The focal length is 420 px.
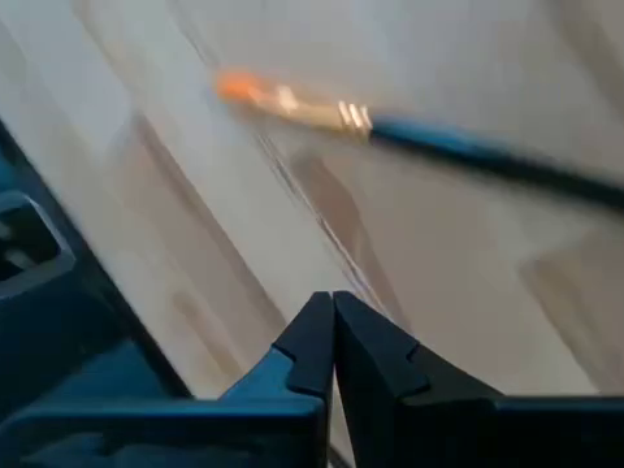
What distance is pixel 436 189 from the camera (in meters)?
0.125

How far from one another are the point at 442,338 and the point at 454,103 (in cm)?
7.6

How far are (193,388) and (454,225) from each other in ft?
0.584

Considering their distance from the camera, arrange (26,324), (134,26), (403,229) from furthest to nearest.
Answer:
(26,324) > (134,26) > (403,229)

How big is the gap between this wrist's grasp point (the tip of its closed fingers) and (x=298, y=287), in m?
0.059

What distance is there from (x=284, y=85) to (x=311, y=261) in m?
0.064

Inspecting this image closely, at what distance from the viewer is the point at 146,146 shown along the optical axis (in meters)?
0.181

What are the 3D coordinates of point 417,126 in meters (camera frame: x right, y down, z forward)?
(0.030, -0.031, 0.121)

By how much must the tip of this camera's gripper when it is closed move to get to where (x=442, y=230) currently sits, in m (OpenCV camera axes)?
(0.033, -0.019, 0.019)

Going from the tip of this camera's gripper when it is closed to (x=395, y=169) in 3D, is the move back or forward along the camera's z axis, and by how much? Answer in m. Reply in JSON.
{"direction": "forward", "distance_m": 0.020}

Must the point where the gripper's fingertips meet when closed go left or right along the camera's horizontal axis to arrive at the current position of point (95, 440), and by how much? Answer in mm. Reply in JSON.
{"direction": "left", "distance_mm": 25}

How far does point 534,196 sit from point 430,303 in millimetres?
47

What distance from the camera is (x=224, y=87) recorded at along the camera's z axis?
0.149 meters

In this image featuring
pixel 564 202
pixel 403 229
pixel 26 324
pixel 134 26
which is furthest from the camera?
pixel 26 324

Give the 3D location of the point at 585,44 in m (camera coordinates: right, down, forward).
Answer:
(0.062, -0.043, 0.096)

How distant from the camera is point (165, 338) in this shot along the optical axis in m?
0.229

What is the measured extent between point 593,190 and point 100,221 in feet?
0.708

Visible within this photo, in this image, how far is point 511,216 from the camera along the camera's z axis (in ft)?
0.386

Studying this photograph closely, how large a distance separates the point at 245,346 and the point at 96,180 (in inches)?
4.42

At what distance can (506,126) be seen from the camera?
0.110 metres

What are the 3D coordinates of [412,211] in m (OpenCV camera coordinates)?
(0.031, -0.007, 0.131)

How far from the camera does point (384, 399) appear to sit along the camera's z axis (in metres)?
0.063

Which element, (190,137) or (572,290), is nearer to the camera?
(572,290)

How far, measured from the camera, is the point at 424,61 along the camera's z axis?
0.374ft

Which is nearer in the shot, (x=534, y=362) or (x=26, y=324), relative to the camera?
(x=534, y=362)

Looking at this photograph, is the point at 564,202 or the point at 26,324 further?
the point at 26,324

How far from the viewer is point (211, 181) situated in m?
0.169
